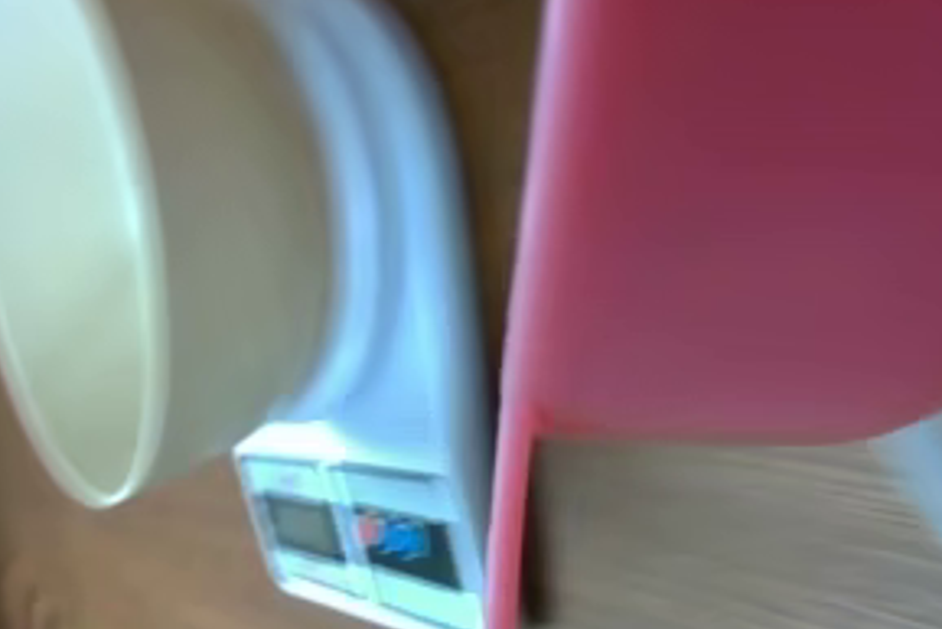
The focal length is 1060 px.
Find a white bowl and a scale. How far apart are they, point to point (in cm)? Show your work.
White bowl: at (135, 161), depth ≈ 24.2 cm
Scale: at (366, 457), depth ≈ 34.7 cm
Difference across the image ≈ 7.9 cm
Depth difference = 34.7 - 24.2 = 10.5 cm
Distance = √(difference across the image² + depth difference²) = √(7.9² + 10.5²) = 13.1 cm
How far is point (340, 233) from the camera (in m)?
0.30
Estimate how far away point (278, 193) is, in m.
0.28
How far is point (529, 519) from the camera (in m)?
0.32
